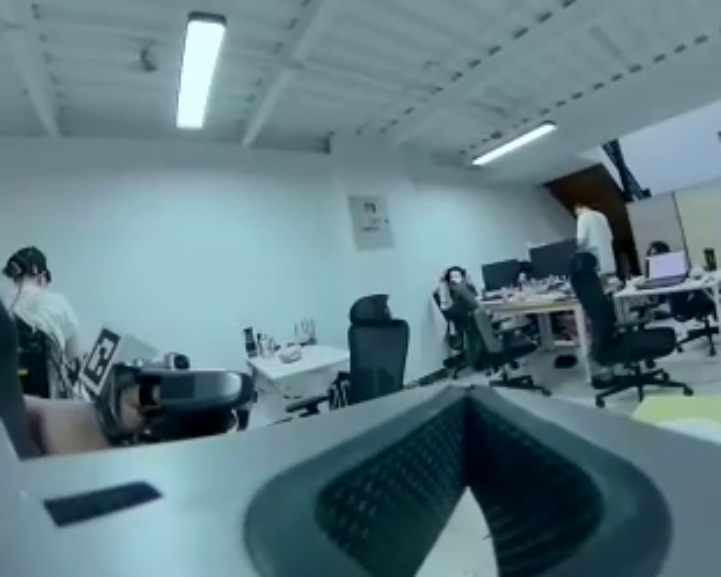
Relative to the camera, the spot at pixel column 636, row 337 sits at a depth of 188cm.
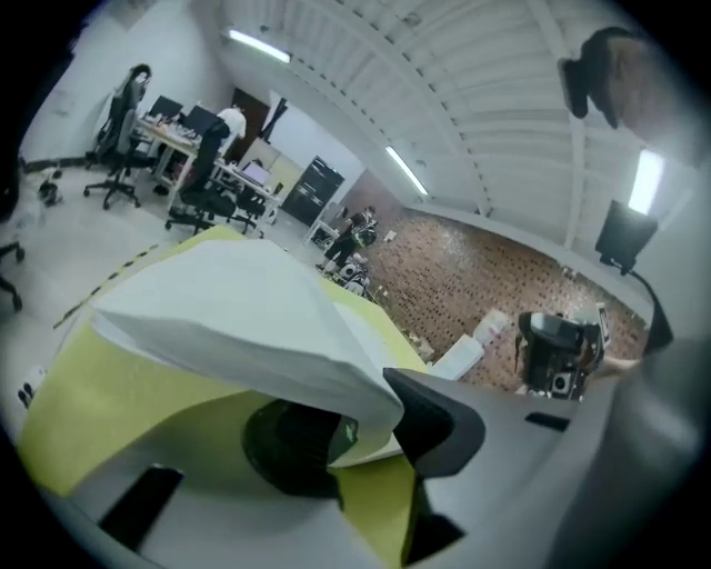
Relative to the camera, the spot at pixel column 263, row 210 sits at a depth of 233cm.
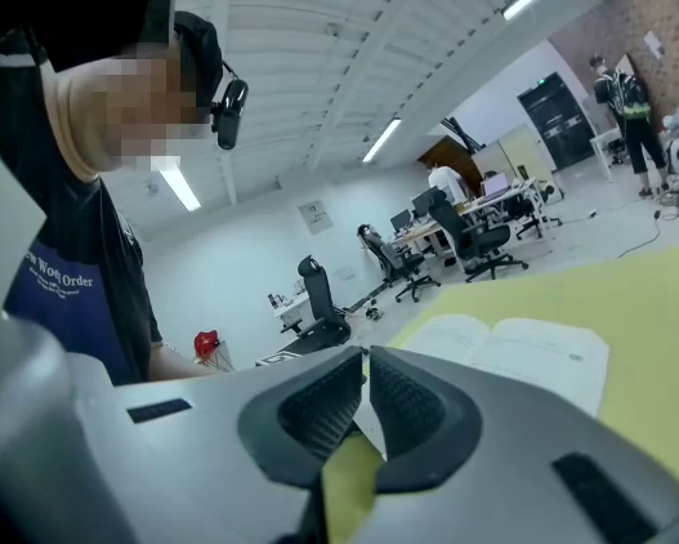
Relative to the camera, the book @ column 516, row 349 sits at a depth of 19cm.
